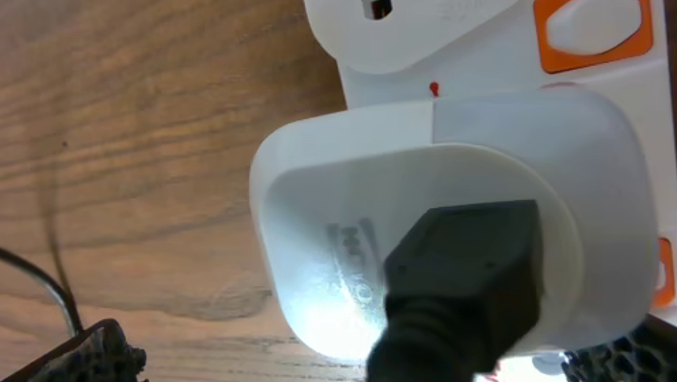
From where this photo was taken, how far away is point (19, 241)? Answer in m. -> Roughly 0.20 metres from the viewpoint.
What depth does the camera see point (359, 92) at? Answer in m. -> Depth: 0.10 metres.
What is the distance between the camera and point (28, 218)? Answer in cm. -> Estimated at 20 centimetres.
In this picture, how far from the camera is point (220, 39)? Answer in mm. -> 138 millimetres, roughly.
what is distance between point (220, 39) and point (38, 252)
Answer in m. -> 0.14 metres or so.
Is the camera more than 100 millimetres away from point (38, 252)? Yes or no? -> Yes
